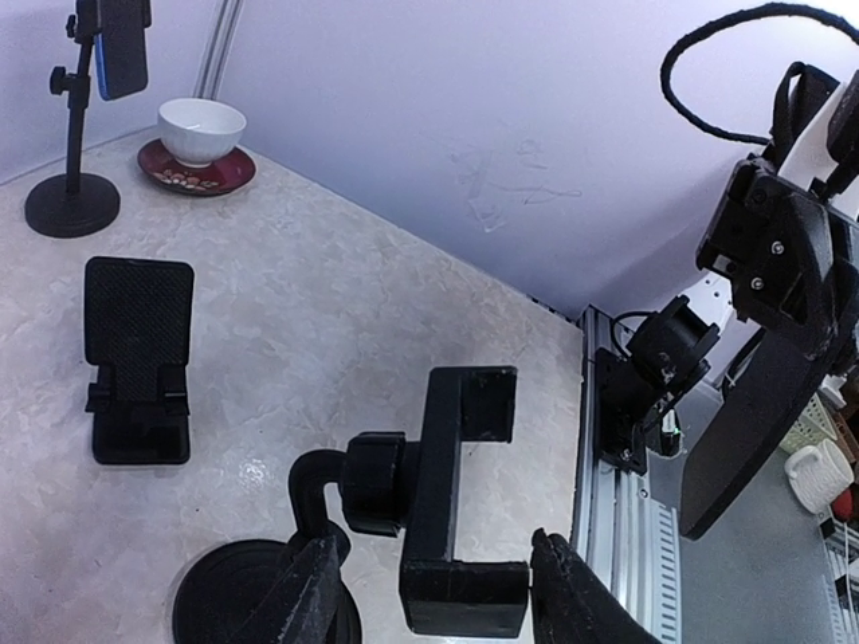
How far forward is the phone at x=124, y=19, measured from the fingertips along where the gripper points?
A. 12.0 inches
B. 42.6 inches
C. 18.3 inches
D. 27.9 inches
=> A.
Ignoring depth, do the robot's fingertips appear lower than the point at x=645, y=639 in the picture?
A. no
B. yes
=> A.
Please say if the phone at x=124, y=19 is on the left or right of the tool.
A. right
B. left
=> B.
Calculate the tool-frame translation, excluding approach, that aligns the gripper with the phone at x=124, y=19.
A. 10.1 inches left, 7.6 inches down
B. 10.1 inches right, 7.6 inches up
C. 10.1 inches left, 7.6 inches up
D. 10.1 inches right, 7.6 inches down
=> C.
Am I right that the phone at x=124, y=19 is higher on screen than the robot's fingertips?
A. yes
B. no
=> A.
